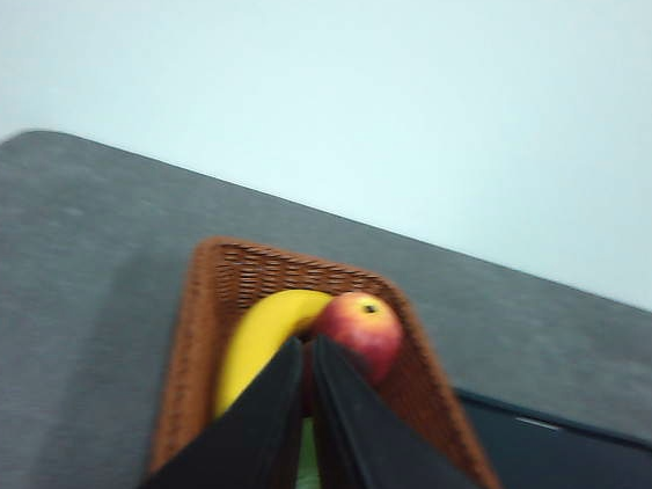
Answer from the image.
**Question:** Do we move right or left to line up with the yellow banana at (279, 316)?
**Answer:** left

**Question:** Camera-to-yellow banana at (279, 316) range in m?
**Answer:** 0.395 m

**Question:** How far is the brown wicker basket at (233, 271) beyond where the jaws currently end, along the gripper axis in m?
**Answer:** 0.305 m

**Question:** left or right to line up w/ the brown wicker basket at (233, 271)?
**Answer:** left

